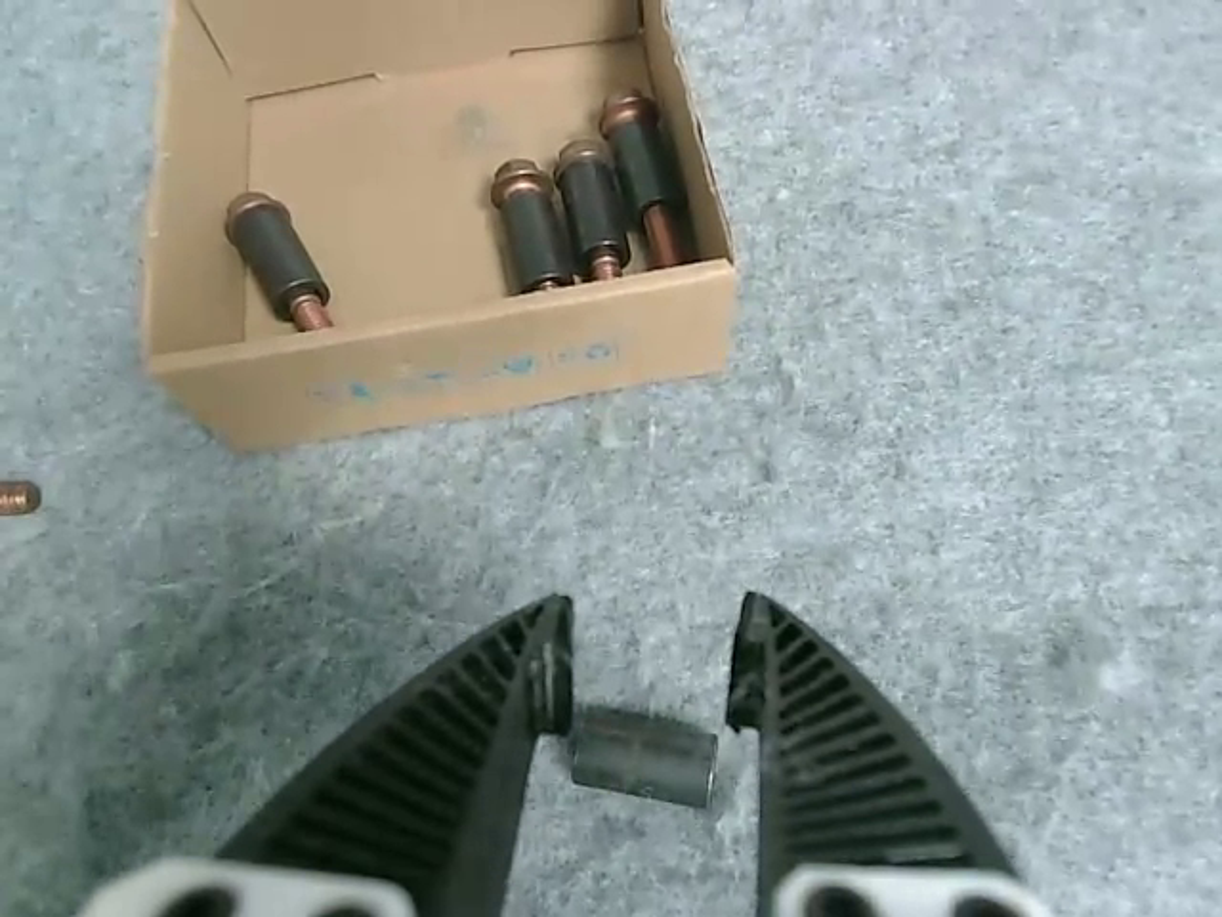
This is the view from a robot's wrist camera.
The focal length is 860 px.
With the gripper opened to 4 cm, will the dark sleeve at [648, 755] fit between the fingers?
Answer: yes
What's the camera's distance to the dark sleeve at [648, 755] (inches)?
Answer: about 8.2 in
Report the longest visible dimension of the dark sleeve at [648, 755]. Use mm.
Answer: about 36 mm
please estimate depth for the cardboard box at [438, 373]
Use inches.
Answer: about 9.3 in
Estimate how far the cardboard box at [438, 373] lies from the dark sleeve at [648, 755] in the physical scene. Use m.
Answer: about 0.114 m
